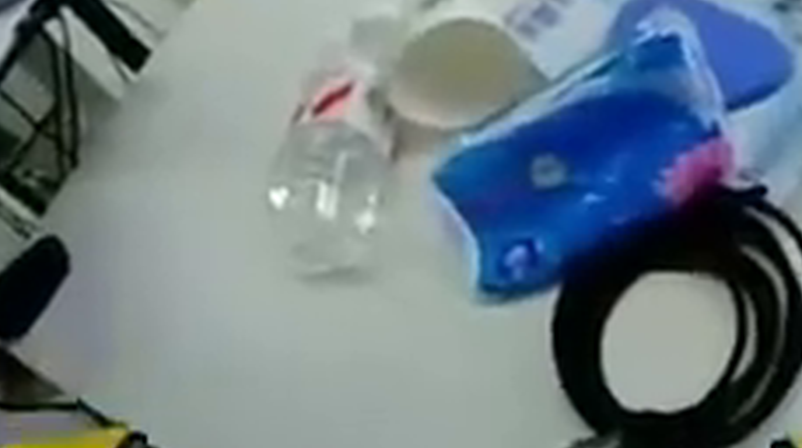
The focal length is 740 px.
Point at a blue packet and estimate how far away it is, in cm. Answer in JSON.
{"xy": [618, 141], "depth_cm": 32.8}
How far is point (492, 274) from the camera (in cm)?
33.7
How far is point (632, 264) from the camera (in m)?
0.309
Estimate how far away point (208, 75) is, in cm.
64.2
